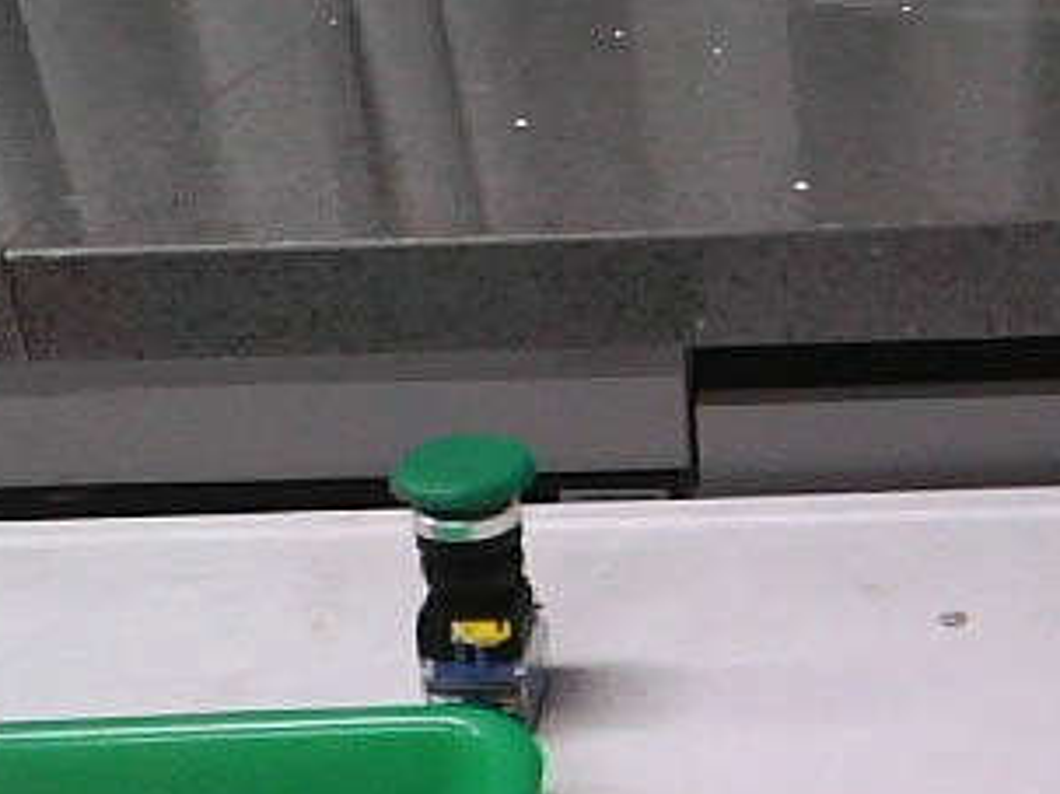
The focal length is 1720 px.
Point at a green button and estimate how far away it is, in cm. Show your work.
Position in the image: (467, 473)
Endpoints: (393, 475), (533, 475)
Apparent span = 533 - 393 = 140 px
Real span ≈ 3.7 cm
Depth = focal length × real span / apparent span = 1720 × 3.7 / 140 = 45.5 cm
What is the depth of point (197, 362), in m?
0.592
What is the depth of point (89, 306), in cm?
57.9
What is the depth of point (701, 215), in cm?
57.8
